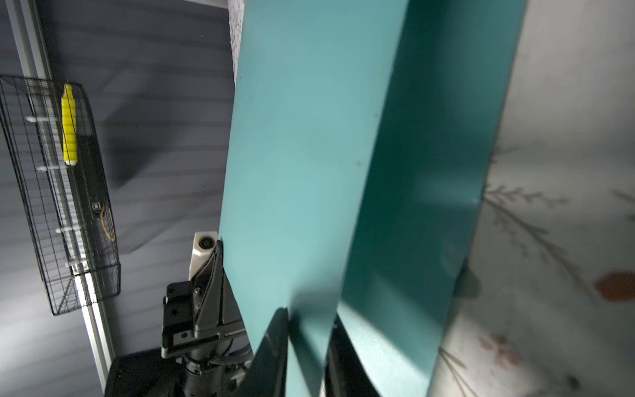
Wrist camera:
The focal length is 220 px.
Which of these two is further from the camera: the top cover at (302,172), pixel (386,339)? Answer: Pixel (386,339).
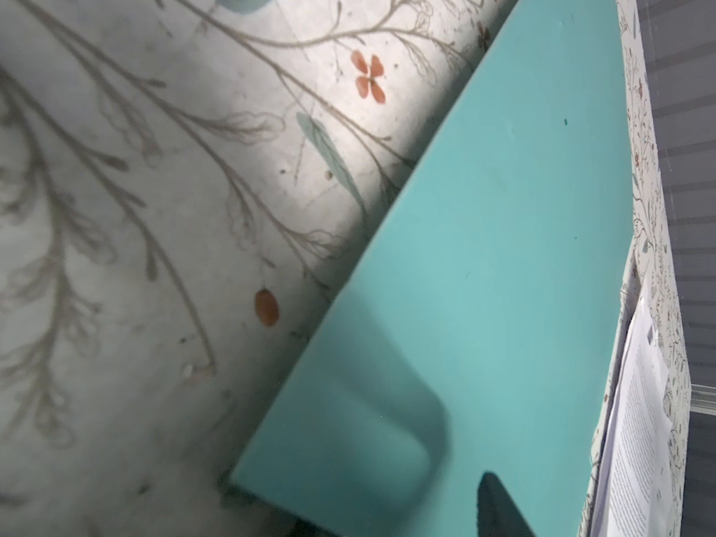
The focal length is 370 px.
Which of these two is further from the camera: the folder at (498,238), pixel (174,87)? Answer: The folder at (498,238).
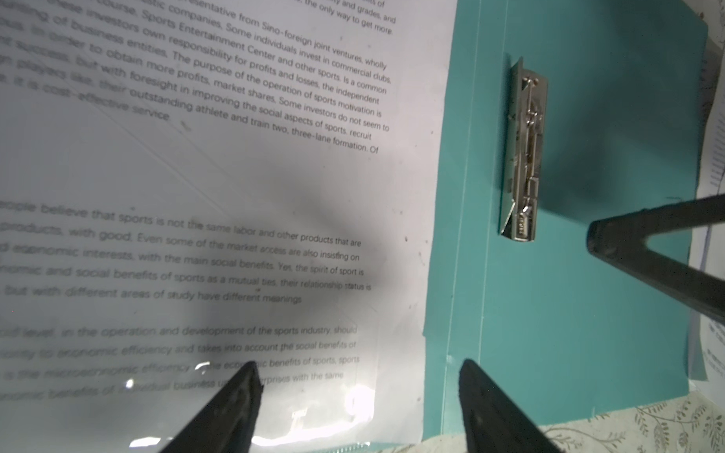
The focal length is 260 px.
Which of these two is further from the camera: the silver clip bar at (523,156), pixel (343,108)? Answer: The silver clip bar at (523,156).
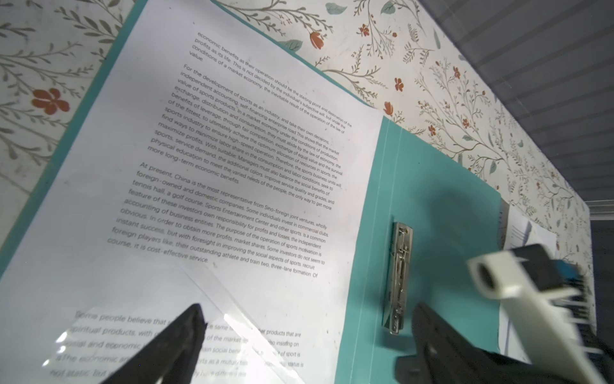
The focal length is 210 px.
Which of these two is further from the camera: the silver clip at (398,276), the files at (248,166)? Answer: The silver clip.
